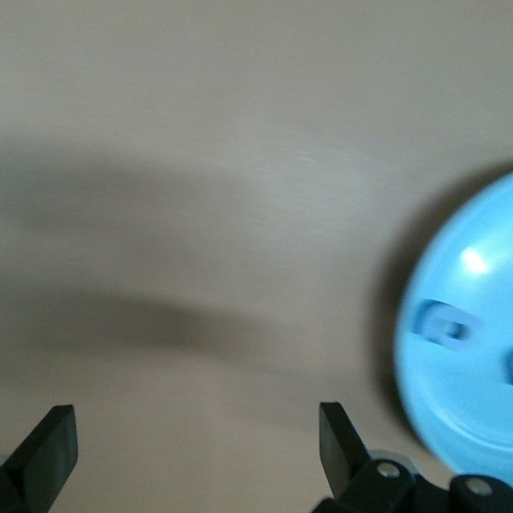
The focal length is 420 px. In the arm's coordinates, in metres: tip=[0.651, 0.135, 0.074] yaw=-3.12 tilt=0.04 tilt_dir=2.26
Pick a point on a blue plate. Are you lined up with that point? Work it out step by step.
Blue plate: at (481, 350)
Spot straight below the gripper: (202, 342)
Gap right in the picture ≈ 0.164 m
Gap up in the picture ≈ -0.009 m
Picture right, in the arm's axes = (cos(yaw), sin(yaw)) = (cos(-3.12), sin(-3.12)) = (-1.000, -0.022)
Picture up, in the arm's axes = (-sin(yaw), cos(yaw)) = (0.022, -1.000)
Move = gap right * picture right + gap up * picture up = 0.164 * (-1.000, -0.022) + (-0.009) * (0.022, -1.000) = (-0.164, 0.005) m
Target = tip + move = (0.651, 0.135) + (-0.164, 0.005) = (0.487, 0.140) m
Distance to move = sqrt((-0.164)^2 + 0.005^2) = 0.164 m
Lined up (within 0.02 m)? 0.164 >= 0.02, so no
